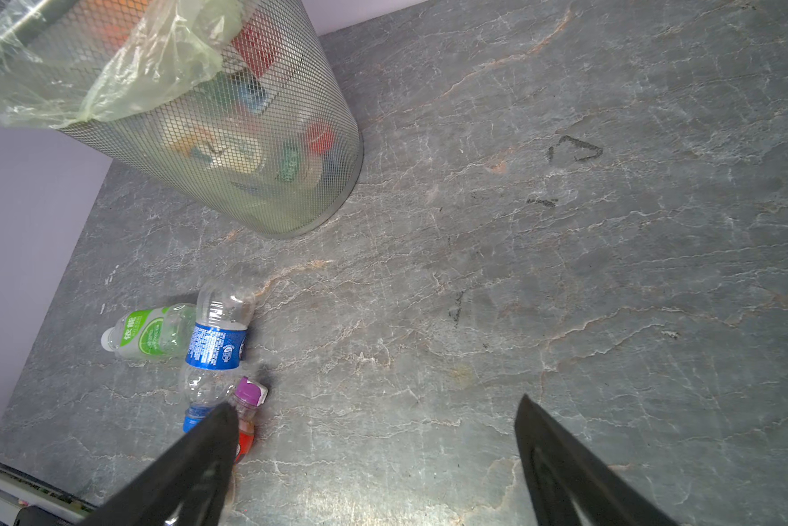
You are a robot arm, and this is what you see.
left or right: the blue label near <215, 351> position relative to gripper in the image?
left
As pictured, are the gripper fingers to the left or the right of the purple cap near <251, 392>?
right
